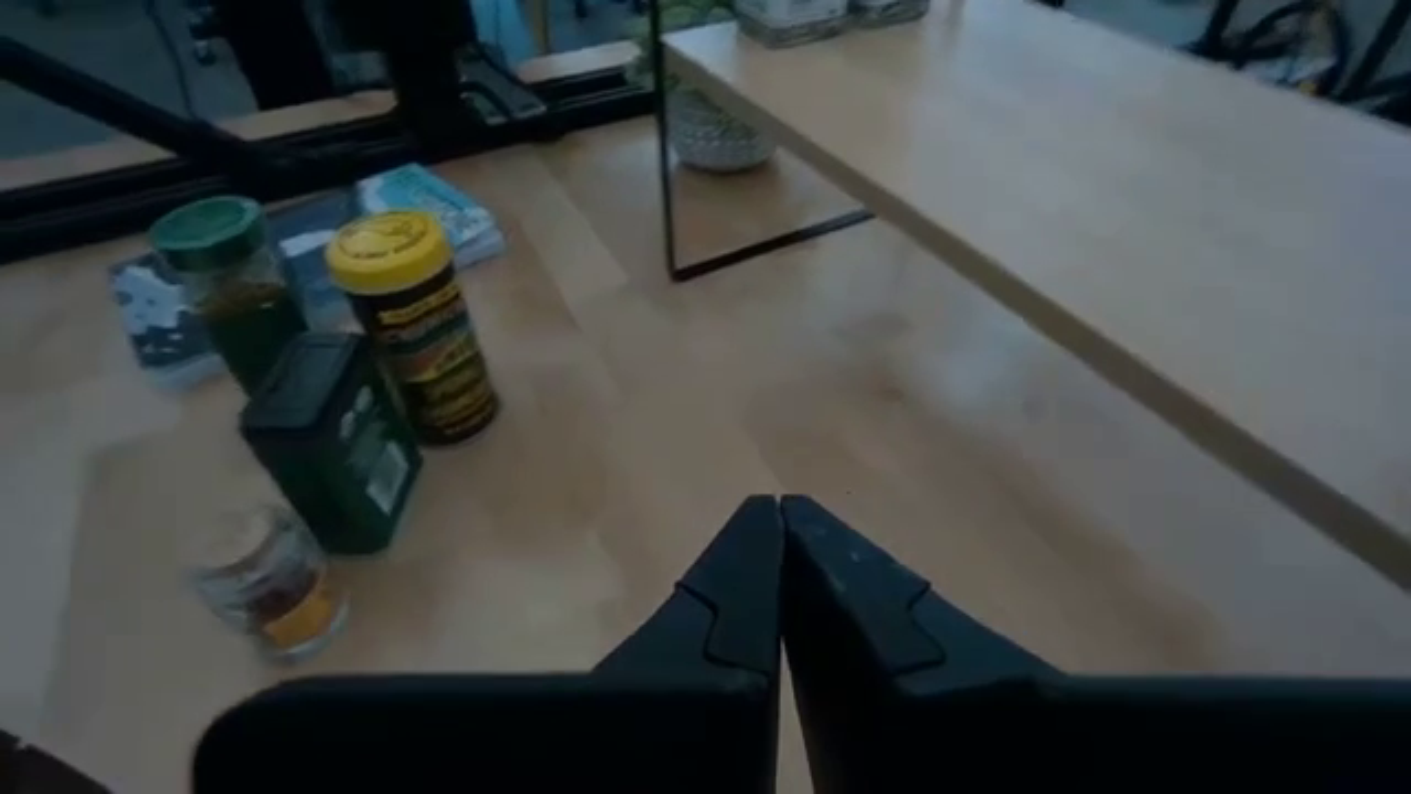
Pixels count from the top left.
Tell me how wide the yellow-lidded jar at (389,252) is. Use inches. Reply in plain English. The width across the yellow-lidded jar at (389,252) works out to 1.7 inches.
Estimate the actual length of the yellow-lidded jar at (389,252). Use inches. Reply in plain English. A ruler laid along the yellow-lidded jar at (389,252) would read about 4.4 inches.
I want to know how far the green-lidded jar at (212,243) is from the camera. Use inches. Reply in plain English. Measured from the camera, the green-lidded jar at (212,243) is 11.9 inches away.
